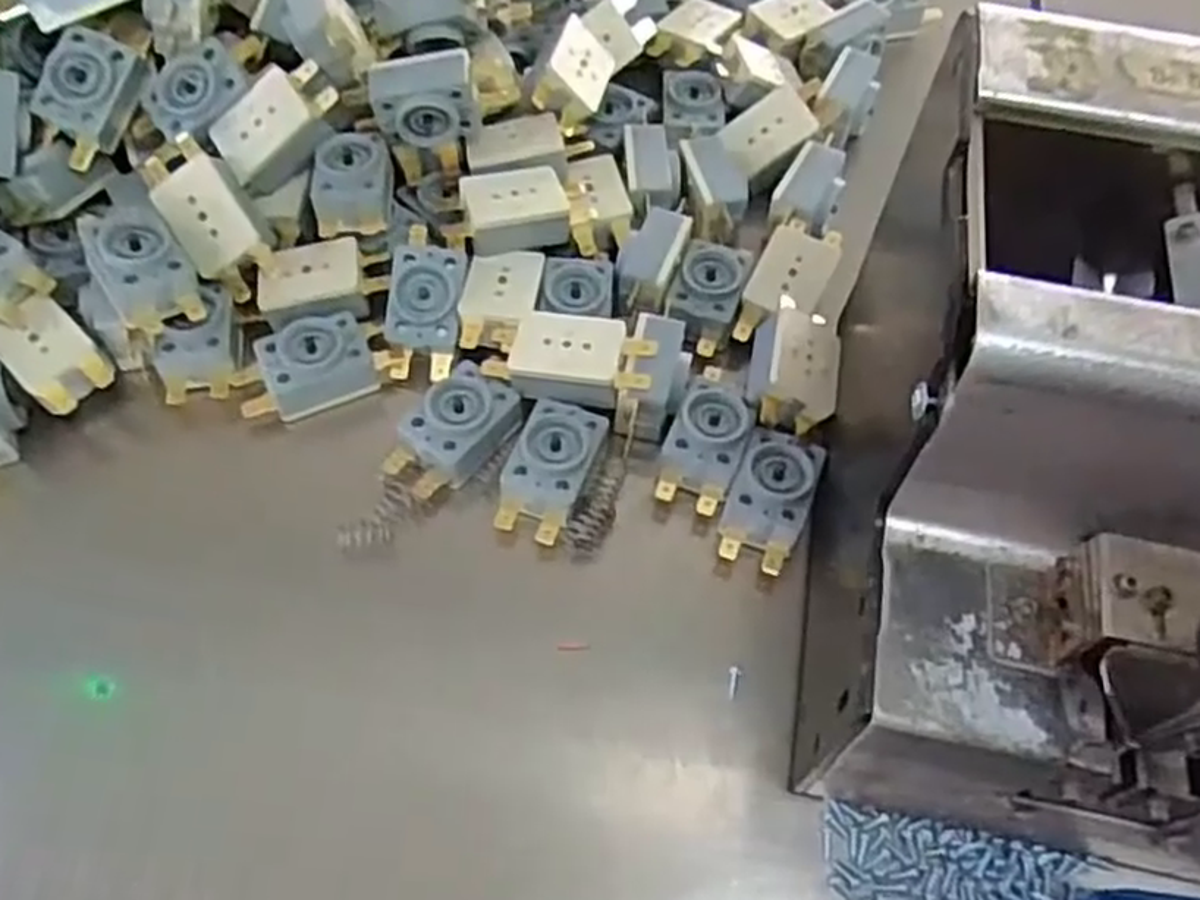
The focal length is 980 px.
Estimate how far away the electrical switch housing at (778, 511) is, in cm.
33.4
